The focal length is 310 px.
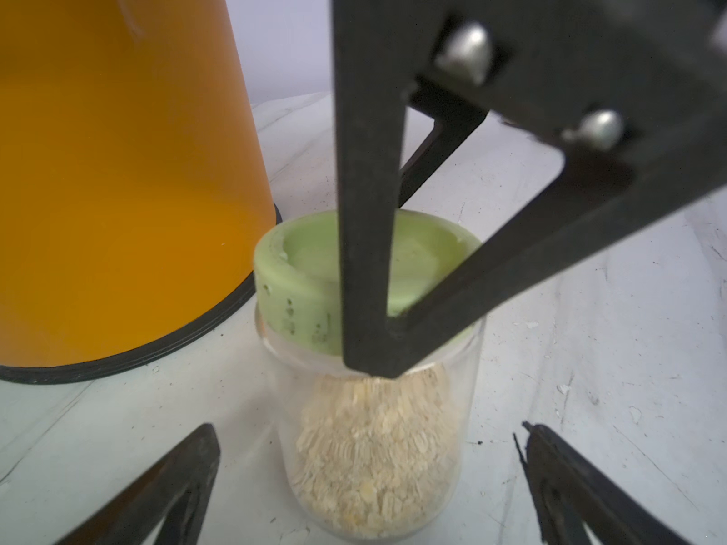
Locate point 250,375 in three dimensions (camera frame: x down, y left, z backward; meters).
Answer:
(0.061, 0.070, -0.197)

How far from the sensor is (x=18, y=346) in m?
0.17

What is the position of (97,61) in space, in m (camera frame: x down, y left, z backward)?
(-0.076, 0.101, -0.121)

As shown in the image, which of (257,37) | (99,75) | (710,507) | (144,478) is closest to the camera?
(144,478)

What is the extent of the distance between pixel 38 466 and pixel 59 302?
0.08 metres

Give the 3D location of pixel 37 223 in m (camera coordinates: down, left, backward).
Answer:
(-0.020, 0.137, -0.136)

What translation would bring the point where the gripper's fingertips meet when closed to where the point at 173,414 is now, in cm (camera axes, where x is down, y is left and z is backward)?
(2.7, 11.3, -8.5)

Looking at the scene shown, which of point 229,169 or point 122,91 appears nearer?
point 122,91

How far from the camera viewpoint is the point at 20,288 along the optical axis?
0.490ft

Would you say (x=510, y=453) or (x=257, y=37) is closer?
(x=510, y=453)

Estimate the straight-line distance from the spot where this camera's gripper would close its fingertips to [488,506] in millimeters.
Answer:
98

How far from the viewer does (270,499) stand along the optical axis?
0.502 ft

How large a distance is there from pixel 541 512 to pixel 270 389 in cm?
15.0

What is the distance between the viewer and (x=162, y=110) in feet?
0.48

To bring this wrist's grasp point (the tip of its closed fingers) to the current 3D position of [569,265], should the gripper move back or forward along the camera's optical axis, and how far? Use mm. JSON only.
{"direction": "back", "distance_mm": 39}

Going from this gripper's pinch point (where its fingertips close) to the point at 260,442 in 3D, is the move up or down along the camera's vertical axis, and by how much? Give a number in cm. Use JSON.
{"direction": "down", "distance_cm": 3.7}

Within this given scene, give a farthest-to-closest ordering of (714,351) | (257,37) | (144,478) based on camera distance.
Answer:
(257,37), (714,351), (144,478)

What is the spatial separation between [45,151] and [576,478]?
0.671 ft

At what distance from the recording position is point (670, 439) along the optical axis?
16.9 centimetres

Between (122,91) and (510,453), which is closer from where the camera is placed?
(122,91)

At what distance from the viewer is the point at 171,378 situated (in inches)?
7.72

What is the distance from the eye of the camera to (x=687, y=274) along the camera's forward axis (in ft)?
0.85

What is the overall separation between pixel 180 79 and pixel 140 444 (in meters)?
0.18

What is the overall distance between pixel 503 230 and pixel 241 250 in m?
0.20

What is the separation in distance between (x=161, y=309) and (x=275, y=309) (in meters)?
0.14

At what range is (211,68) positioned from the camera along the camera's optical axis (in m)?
0.17

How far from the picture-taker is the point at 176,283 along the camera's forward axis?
0.19 m
